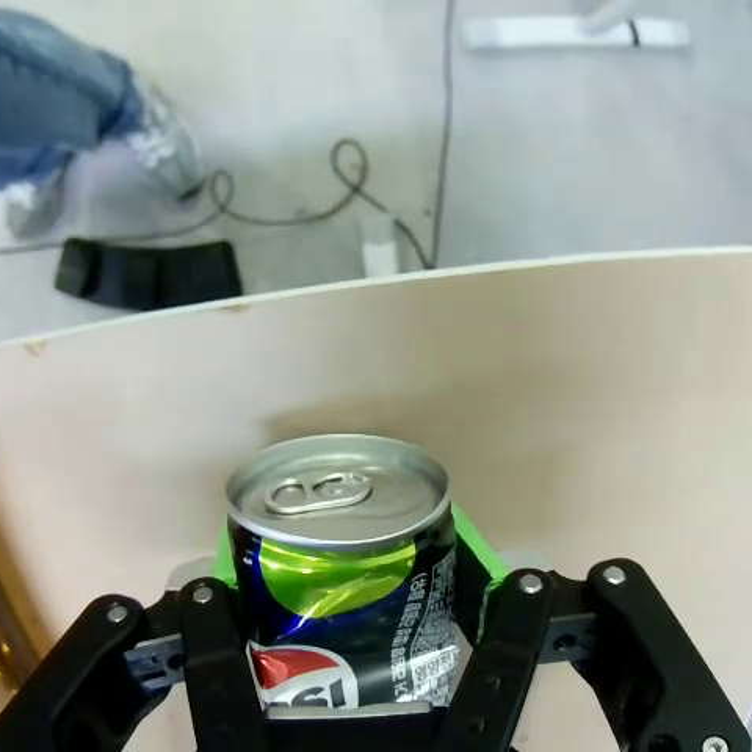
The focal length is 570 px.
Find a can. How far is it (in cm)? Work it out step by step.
Position in the image: (343, 533)
Endpoints: (237, 572), (453, 568)
Span in the image = √((453 - 237)² + (572 - 568)²) = 216 px
True span ≈ 4.6 cm
Distance from the camera = focal length · true span / span in the image = 570 · 4.6 / 216 = 12.1 cm
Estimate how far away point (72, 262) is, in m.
0.882
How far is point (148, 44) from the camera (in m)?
0.822
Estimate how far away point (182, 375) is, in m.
0.145
